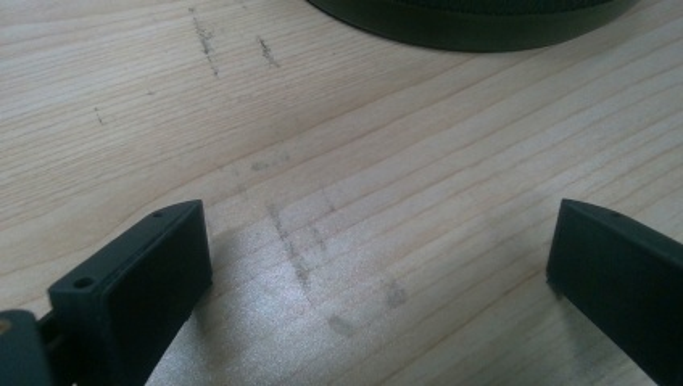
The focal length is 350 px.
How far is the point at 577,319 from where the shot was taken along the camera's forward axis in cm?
8.6

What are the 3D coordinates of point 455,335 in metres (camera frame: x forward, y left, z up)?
(0.091, -0.030, -0.037)

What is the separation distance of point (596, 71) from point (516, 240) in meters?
0.080

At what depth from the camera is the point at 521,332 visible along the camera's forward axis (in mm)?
91

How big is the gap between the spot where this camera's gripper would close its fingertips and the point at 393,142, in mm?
26

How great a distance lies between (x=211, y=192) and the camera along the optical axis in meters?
0.107

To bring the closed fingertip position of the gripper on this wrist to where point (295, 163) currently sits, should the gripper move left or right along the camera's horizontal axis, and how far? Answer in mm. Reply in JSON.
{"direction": "left", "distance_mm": 24}

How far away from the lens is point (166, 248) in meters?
0.068

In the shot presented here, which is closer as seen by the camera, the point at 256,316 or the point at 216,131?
the point at 256,316

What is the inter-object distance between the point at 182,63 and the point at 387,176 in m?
0.087

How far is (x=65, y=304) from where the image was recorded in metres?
0.052

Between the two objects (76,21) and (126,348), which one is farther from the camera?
(76,21)

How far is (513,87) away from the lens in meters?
0.127

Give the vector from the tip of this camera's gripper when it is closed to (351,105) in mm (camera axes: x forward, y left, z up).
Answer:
(9, 6, 38)

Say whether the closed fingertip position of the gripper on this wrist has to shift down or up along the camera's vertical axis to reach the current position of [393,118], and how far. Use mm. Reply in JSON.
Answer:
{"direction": "up", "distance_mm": 33}

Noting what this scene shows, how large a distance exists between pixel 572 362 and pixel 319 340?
6.3cm

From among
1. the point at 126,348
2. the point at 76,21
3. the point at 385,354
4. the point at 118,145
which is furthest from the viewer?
the point at 76,21

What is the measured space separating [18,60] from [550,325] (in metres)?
0.198

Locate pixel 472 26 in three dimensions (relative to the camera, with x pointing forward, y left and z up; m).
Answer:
(0.125, -0.047, 0.060)

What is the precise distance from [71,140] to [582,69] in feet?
0.601

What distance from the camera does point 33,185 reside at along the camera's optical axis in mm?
108

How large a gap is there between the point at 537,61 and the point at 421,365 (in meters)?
0.117

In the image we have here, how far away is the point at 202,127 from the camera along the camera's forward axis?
0.385 ft

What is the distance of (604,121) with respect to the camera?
0.121 metres

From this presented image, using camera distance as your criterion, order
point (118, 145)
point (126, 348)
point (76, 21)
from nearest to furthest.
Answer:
point (126, 348)
point (118, 145)
point (76, 21)

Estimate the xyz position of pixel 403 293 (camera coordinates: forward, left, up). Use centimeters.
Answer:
(9.6, -1.7, -2.7)

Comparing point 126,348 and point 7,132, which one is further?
point 7,132
